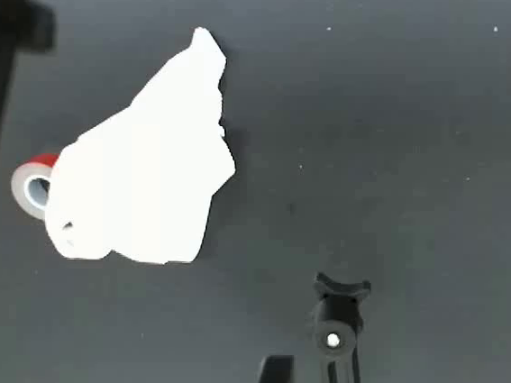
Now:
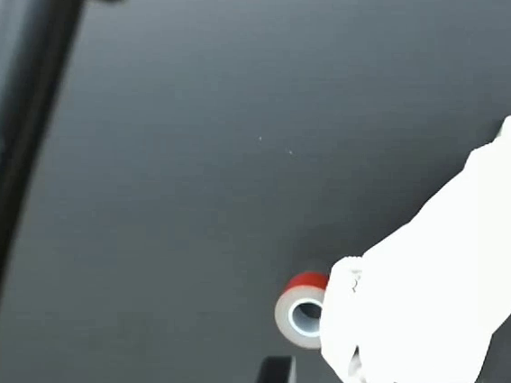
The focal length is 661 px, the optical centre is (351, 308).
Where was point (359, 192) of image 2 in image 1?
[80, 82]
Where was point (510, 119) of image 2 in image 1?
[200, 30]
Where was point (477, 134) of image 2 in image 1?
[174, 42]
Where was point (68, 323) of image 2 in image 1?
out of view
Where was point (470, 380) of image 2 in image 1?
[189, 259]
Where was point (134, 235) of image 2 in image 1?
out of view
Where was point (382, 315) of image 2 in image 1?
[94, 192]
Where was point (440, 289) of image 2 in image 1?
[148, 174]
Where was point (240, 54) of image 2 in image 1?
out of view
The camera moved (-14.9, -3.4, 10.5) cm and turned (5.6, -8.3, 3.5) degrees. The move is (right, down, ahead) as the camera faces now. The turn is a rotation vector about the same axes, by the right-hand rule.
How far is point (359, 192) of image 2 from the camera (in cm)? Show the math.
In image 1: (80, 82)
Lens distortion: small
Without the rotation = (80, 82) rotated by (-5.6, 8.3, -3.5) degrees = (181, 174)
Shift in x = 181 − 359 = -178 px
Pixels from centre = 181 − 351 = -170 px
Depth = (focal length × move right − pixels from centre × move ahead) / shift = (661 × (-14.9) − (-170) × 10.5) / (-178) = (-9848.9 − (-1785)) / (-178) = -8063.9 / (-178) = 45.3 cm
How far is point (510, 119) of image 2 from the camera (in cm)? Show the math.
In image 1: (200, 30)
Lens distortion: small
Without the rotation = (200, 30) rotated by (-5.6, 8.3, -3.5) degrees = (288, 115)
Shift in x = 288 − 510 = -222 px
Pixels from centre = 288 − 351 = -63 px
Depth = (focal length × move right − pixels from centre × move ahead) / shift = (661 × (-14.9) − (-63) × 10.5) / (-222) = (-9848.9 − (-661.5)) / (-222) = -9187.4 / (-222) = 41.4 cm
